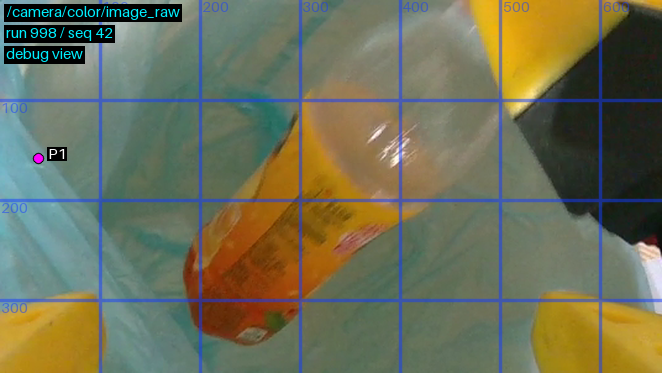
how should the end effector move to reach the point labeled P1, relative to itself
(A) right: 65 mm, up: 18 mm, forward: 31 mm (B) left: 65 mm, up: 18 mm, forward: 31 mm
(B) left: 65 mm, up: 18 mm, forward: 31 mm
